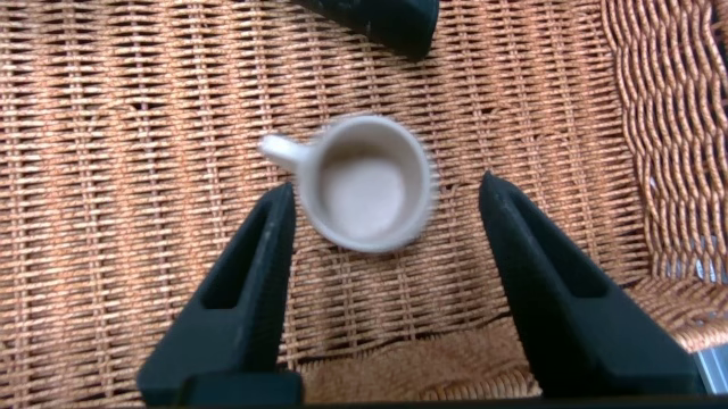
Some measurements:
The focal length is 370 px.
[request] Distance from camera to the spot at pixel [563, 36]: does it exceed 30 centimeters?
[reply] No.
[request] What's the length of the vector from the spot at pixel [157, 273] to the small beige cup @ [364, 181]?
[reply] 10.3 centimeters.
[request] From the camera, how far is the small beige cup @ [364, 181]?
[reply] 17.2 centimeters.
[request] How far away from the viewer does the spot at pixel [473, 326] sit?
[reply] 19.0 centimeters.
